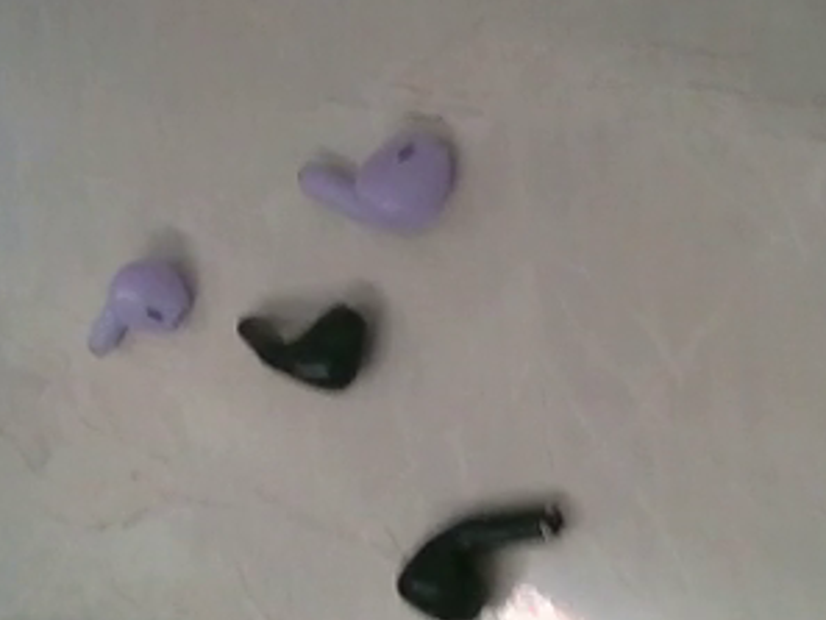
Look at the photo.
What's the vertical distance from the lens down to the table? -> 15.8 cm
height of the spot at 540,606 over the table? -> 0.0 cm
